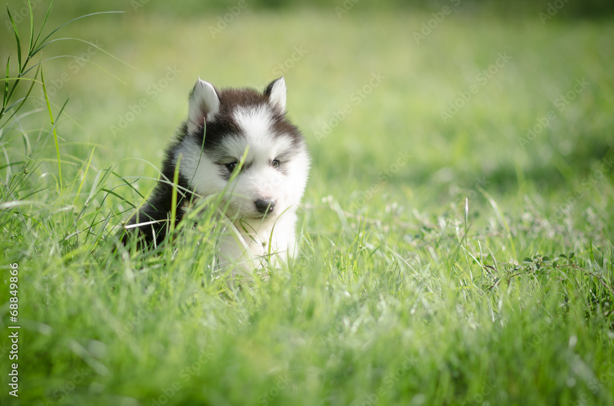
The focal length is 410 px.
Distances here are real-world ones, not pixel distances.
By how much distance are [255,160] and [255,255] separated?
2.03 feet

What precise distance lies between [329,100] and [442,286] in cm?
780

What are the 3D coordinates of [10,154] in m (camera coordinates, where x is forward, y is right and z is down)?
(4.57, -3.34, -0.55)

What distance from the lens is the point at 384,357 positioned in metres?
1.77

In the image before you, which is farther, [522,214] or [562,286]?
[522,214]

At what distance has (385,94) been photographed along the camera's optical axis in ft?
33.9

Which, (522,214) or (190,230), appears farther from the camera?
(522,214)

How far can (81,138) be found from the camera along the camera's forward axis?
6215mm

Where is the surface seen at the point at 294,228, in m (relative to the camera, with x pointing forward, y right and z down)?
(3.04, -0.09, 0.19)

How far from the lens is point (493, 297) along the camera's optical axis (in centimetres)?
254

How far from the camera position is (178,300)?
197 cm

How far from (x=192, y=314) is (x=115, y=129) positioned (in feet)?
20.0

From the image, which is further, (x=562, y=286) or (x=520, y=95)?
(x=520, y=95)

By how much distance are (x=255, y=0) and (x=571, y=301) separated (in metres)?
18.4

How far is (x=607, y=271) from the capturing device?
2.72m

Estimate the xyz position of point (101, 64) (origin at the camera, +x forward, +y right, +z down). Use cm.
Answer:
(1253, -635, -428)

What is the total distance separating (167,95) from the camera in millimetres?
10211

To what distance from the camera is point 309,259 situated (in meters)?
2.67

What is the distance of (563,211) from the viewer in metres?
3.95

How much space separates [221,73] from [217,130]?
9451 millimetres

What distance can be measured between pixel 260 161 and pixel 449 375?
165cm

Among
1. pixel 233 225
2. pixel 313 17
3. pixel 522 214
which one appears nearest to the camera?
pixel 233 225

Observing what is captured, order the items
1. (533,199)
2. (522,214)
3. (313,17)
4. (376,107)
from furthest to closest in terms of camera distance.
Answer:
(313,17) > (376,107) > (533,199) > (522,214)
